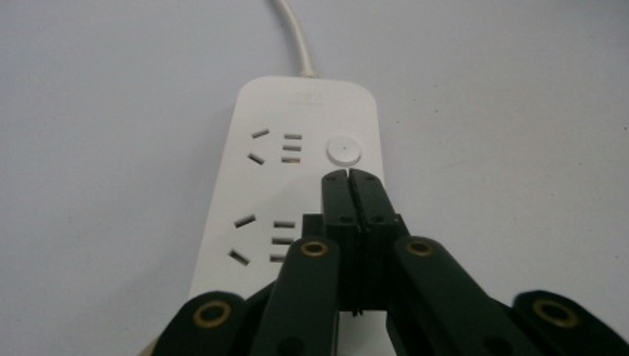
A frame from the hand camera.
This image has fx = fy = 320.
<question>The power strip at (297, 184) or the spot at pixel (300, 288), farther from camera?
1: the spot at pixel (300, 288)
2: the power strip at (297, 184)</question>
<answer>2</answer>
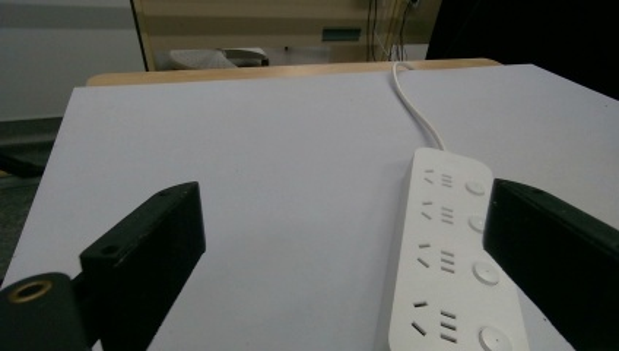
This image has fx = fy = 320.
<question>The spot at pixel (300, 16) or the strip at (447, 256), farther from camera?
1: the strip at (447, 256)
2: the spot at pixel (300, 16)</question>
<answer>2</answer>
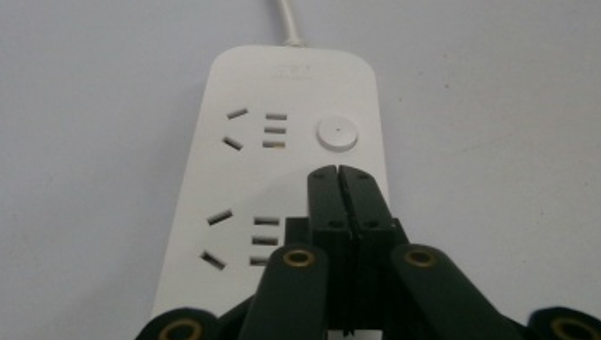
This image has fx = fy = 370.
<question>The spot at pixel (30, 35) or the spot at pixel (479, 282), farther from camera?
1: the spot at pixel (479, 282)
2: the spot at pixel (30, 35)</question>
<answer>2</answer>
